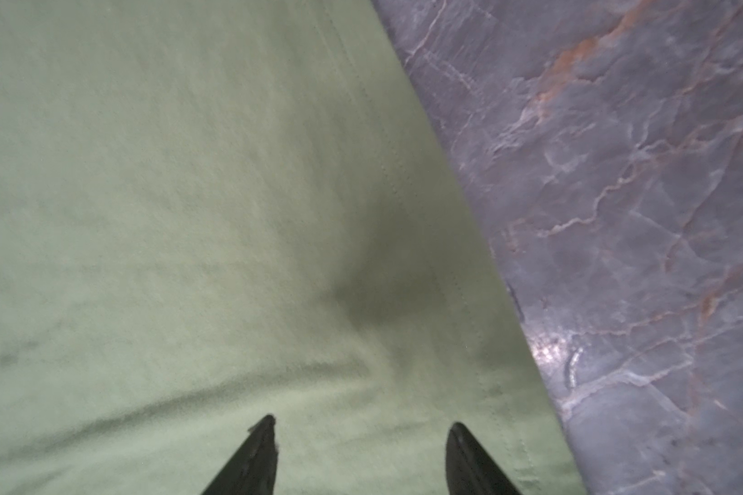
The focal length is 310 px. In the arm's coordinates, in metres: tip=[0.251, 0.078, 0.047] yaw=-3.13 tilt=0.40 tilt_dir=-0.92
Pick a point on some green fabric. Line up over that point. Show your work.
Green fabric: pixel (215, 254)
Where the gripper would land: (382, 371)
Error right in the image ~ -0.075 m
Error up in the image ~ 0.047 m
Image right, in the arm's axes = (cos(yaw), sin(yaw)) = (cos(-3.13), sin(-3.13)) = (-1.000, -0.012)
Image up, in the arm's axes = (-sin(yaw), cos(yaw)) = (0.012, -1.000)
Move = error right * image right + error up * image up = -0.075 * (-1.000, -0.012) + 0.047 * (0.012, -1.000) = (0.076, -0.046) m
New position = tip + move = (0.251, 0.078) + (0.076, -0.046) = (0.327, 0.032) m
Distance to move = sqrt(0.076**2 + (-0.046)**2) = 0.089 m
Lined up before the move (within 0.02 m)? 0.089 >= 0.02, so no
